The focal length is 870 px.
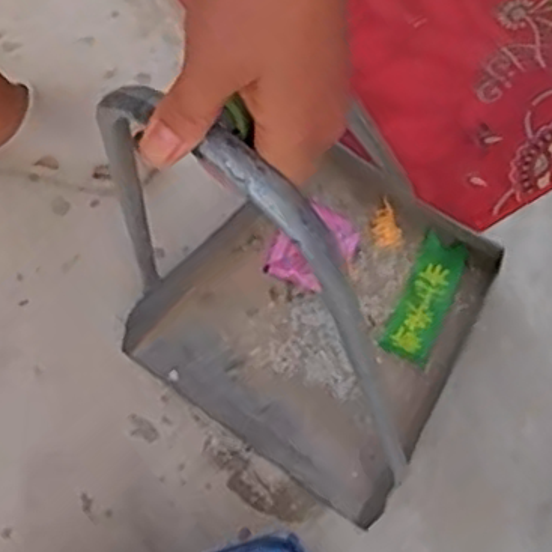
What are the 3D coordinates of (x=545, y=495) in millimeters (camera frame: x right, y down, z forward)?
(272, 221, 876)

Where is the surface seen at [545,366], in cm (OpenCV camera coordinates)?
(28.8, 9.6, 92.3)

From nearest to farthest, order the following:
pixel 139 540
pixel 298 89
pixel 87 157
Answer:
pixel 298 89 < pixel 139 540 < pixel 87 157

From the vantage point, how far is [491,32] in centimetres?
103.6

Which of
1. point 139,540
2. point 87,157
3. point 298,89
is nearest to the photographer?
point 298,89

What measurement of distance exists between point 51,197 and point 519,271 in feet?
1.736

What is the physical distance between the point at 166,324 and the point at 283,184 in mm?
577

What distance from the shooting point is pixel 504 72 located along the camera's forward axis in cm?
102.3

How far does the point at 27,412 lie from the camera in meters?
0.912

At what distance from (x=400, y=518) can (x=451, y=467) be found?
73 millimetres

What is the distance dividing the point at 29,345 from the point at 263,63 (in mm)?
676

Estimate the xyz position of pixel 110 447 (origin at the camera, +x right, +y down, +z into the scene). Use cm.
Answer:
(-17.0, 17.6, 90.0)

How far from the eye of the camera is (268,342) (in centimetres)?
91.1

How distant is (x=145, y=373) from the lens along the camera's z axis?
91.4cm

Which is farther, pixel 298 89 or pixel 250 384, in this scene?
pixel 250 384

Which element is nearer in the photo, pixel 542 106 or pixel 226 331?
pixel 226 331

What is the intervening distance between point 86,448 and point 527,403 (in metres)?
0.460

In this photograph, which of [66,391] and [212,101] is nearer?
[212,101]

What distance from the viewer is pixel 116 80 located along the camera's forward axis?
101.8 cm

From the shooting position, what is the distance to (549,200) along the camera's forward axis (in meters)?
0.978

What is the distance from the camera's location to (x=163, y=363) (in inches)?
36.02

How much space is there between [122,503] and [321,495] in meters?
0.200

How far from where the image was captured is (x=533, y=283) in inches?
37.30
